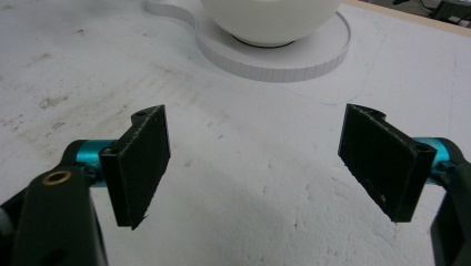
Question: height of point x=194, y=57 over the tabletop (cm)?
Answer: 0.0 centimetres

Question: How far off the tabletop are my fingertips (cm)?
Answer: 5.3 centimetres

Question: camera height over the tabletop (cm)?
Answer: 14.5 centimetres

